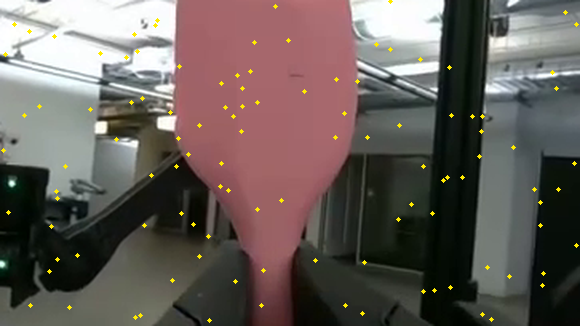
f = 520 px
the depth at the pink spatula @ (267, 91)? The camera is 10.3 cm from the pink spatula @ (267, 91).
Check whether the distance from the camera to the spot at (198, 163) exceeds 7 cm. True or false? True.
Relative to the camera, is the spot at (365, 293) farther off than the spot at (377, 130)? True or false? False.
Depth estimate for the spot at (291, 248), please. It's 10.0 cm away.
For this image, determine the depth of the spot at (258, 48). Its depth is about 10.3 cm.
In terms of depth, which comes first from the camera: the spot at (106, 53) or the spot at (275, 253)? The spot at (275, 253) is the nearer one.
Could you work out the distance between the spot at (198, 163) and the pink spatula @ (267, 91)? That's roughly 2.0 cm.
